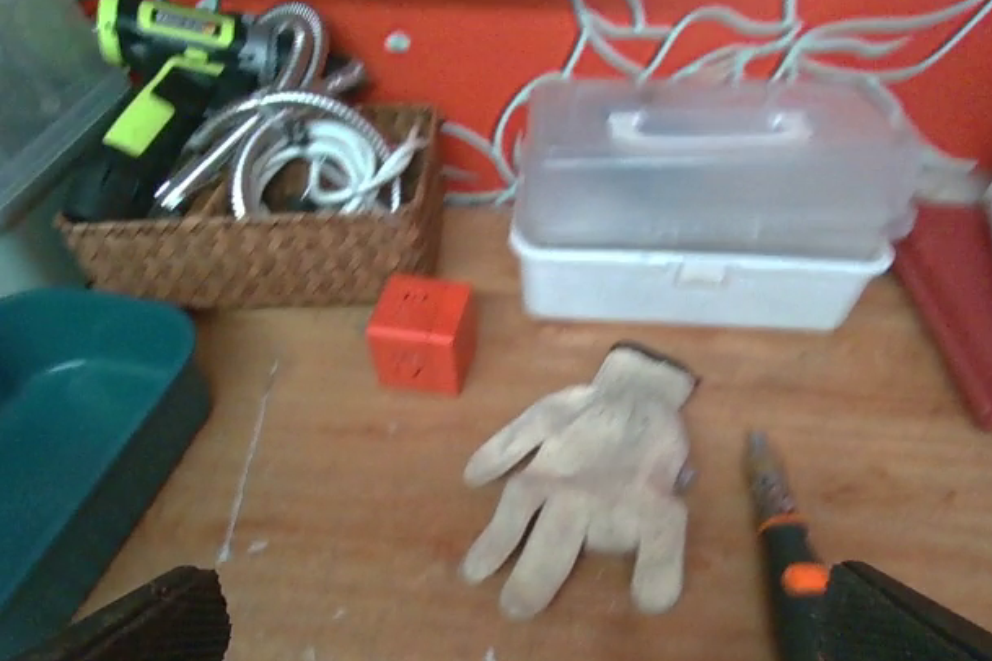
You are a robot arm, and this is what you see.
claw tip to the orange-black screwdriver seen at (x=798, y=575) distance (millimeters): 283
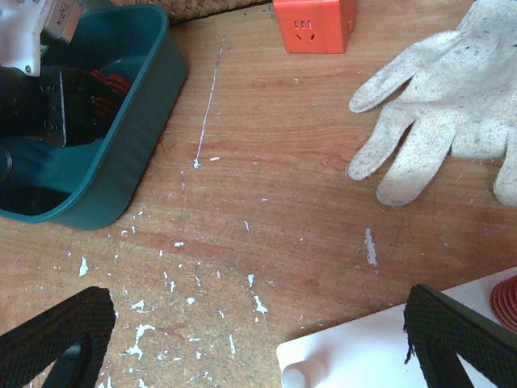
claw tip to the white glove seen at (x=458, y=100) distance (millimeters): 212
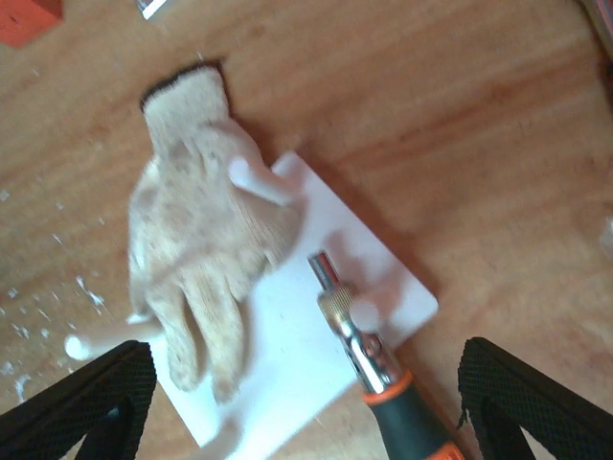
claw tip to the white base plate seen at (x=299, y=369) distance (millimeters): 116
